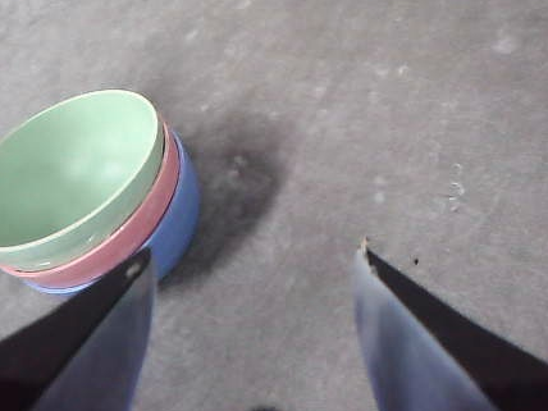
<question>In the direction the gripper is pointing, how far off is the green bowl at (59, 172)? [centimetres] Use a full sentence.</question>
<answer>Depth-wise, along the approach, the green bowl at (59, 172) lies in front of the fingers by 32.2cm.</answer>
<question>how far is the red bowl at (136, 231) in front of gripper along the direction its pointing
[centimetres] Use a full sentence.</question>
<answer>The fingertips would draw even with the red bowl at (136, 231) after a forward move of 20.6cm.</answer>
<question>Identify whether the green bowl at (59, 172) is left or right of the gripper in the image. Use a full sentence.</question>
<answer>To reach the green bowl at (59, 172), the hand has to go left.</answer>
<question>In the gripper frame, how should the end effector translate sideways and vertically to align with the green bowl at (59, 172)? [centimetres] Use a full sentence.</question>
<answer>Aligning the claw with the green bowl at (59, 172) in gripper coordinates takes 16.0cm left and 11.6cm down.</answer>
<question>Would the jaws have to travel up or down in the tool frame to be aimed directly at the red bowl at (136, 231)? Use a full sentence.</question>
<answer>In the gripper's frame, the vertical direction toward the red bowl at (136, 231) is down.</answer>
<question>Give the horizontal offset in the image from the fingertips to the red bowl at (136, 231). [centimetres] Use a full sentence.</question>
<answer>To be in line with the red bowl at (136, 231), the fingertips should slide 7.4cm left.</answer>
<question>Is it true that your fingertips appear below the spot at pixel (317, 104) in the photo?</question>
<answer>Yes.</answer>
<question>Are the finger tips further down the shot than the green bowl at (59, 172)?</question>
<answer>Yes.</answer>
